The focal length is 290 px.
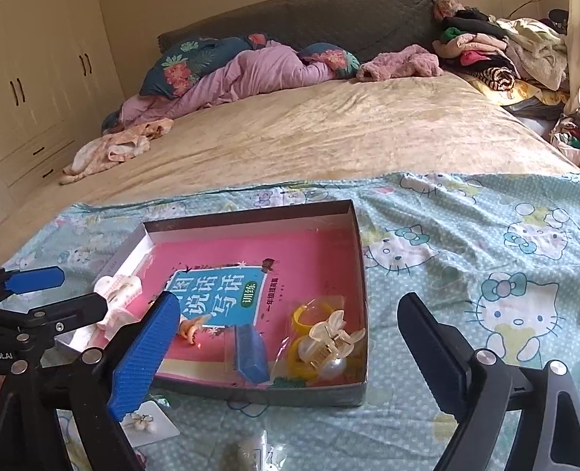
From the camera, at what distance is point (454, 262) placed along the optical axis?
0.26 m

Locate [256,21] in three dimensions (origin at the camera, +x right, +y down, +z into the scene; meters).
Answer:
(-0.235, -1.487, 1.630)

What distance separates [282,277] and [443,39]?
1750 mm

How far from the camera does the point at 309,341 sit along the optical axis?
19.5 cm

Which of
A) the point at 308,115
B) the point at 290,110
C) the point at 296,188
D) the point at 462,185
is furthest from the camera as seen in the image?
the point at 290,110

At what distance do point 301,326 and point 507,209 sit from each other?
307mm

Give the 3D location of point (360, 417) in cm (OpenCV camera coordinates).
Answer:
(4.9, 12.7, 17.0)

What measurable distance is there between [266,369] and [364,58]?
1889 millimetres

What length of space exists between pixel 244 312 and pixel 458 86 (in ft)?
3.70

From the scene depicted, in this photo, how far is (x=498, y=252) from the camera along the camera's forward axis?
0.828 ft

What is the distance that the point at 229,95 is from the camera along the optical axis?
1355 millimetres

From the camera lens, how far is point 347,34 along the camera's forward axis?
1.52 meters

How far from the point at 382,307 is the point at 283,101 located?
1028 mm

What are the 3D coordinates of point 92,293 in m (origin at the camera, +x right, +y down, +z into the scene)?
(-0.119, 0.037, 0.145)

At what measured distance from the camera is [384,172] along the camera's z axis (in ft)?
1.49

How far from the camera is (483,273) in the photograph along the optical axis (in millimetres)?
221

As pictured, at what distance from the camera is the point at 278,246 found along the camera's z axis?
0.34 meters

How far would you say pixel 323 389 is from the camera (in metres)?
0.16

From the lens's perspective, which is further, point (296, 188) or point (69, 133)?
point (69, 133)

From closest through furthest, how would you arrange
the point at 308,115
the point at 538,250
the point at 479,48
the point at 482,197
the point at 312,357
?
the point at 312,357 < the point at 538,250 < the point at 482,197 < the point at 308,115 < the point at 479,48

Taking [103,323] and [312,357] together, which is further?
[103,323]

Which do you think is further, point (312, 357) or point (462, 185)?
point (462, 185)

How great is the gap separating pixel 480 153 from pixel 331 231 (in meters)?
0.36
